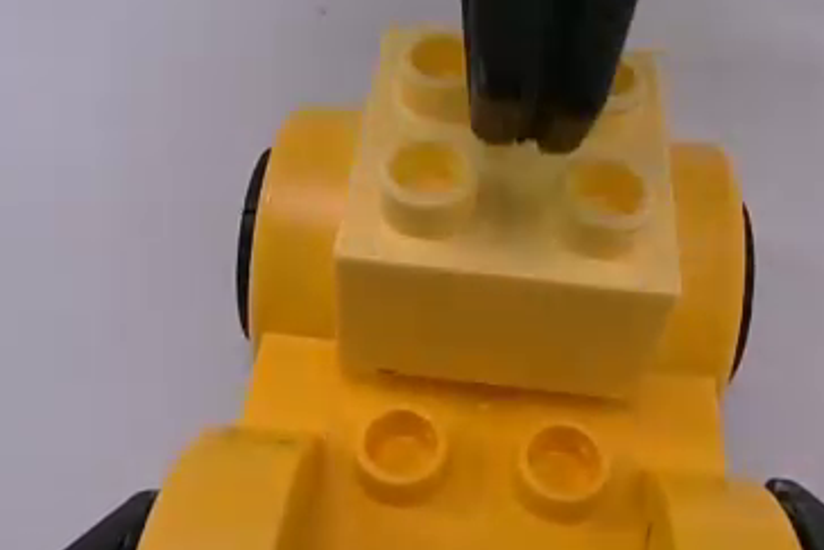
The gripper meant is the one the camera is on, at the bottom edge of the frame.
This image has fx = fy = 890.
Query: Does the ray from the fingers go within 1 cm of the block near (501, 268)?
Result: no
